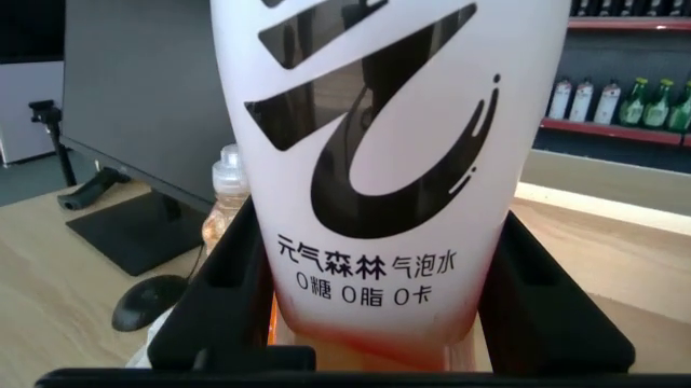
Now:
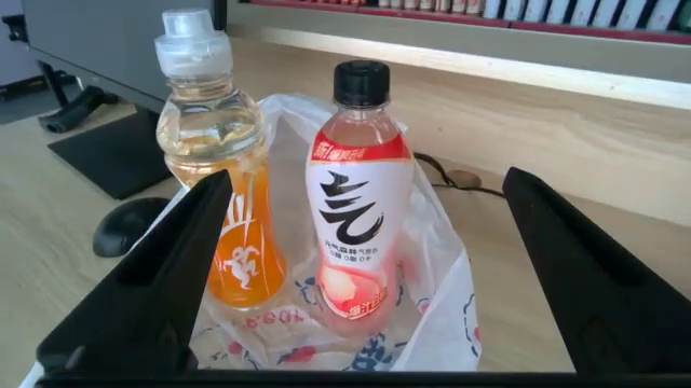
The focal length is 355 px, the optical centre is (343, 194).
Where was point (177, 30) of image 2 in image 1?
[229, 162]
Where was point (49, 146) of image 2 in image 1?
[67, 223]
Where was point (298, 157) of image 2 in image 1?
hidden
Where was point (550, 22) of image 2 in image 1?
hidden
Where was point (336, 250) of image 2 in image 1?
hidden
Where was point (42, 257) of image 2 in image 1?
[63, 331]
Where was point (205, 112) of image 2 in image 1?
hidden
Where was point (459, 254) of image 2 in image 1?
hidden
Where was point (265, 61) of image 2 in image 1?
hidden
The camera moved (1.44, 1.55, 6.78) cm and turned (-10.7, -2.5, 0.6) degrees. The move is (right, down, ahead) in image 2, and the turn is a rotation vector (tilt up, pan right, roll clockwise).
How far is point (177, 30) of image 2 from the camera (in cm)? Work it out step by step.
Match in image 1: (229, 162)
Lens distortion: small
Without the rotation = (229, 162) rotated by (10.7, 2.5, -0.6) degrees = (242, 95)
Disparity in x = 242 − 177 = 65 px
Pixels from centre = 242 − 343 = -101 px
Depth = (focal length × move right − pixels from centre × move ahead) / disparity = (355 × 1.44 − (-101) × 6.78) / 65 = (511.2 − (-684.78)) / 65 = 1195.98 / 65 = 18.4 cm
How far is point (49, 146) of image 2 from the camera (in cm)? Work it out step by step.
Match in image 1: (67, 223)
Lens distortion: small
Without the rotation = (67, 223) rotated by (10.7, 2.5, -0.6) degrees = (91, 159)
Disparity in x = 91 − 49 = 42 px
Pixels from centre = 91 − 343 = -252 px
Depth = (focal length × move right − pixels from centre × move ahead) / disparity = (355 × 1.44 − (-252) × 6.78) / 42 = (511.2 − (-1708.56)) / 42 = 2219.76 / 42 = 52.9 cm
